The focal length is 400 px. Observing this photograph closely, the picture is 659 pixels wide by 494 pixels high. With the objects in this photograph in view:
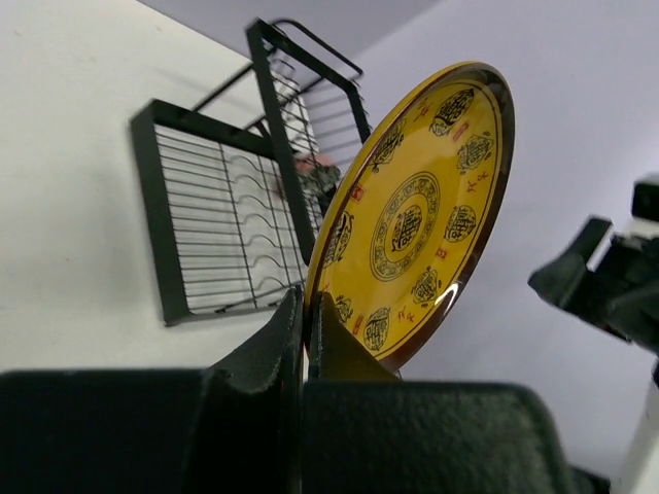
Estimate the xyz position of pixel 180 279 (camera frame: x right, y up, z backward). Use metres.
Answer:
(-0.165, -0.033, -0.451)

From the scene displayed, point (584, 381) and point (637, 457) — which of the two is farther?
point (584, 381)

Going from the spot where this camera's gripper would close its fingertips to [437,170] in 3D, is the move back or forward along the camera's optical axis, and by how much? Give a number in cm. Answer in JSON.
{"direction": "forward", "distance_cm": 4.5}

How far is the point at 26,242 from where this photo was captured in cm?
39.7

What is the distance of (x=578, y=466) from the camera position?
754mm

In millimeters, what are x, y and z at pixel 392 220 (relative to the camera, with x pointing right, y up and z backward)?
(30, 13, -186)

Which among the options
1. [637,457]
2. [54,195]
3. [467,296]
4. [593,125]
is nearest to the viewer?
[54,195]

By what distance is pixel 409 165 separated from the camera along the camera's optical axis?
0.580 ft

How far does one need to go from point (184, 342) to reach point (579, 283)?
45.2 cm

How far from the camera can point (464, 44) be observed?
2.694ft

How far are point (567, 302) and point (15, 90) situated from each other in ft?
2.035

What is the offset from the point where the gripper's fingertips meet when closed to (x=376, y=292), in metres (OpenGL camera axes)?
(0.030, -0.004, -0.052)

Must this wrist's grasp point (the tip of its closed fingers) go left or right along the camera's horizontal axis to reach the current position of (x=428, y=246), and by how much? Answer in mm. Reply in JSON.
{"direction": "right", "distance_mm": 61}

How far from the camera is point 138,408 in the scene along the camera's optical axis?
0.032m

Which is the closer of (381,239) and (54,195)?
(381,239)

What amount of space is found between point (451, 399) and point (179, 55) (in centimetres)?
76.0

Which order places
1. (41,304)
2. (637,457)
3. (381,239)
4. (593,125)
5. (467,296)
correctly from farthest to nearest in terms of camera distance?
(467,296)
(593,125)
(637,457)
(41,304)
(381,239)

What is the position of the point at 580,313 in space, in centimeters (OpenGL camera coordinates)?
(24.6, -6.2, -38.9)

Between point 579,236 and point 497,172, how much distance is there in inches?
9.71

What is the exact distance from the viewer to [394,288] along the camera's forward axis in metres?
0.213

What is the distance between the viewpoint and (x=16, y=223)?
1.296 ft

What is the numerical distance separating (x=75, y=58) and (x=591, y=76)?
821 mm

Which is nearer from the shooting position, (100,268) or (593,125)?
(100,268)

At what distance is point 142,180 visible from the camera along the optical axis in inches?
19.88

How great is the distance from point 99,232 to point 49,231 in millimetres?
52

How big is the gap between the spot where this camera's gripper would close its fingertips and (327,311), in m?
0.032

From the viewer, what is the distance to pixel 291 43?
0.460 metres
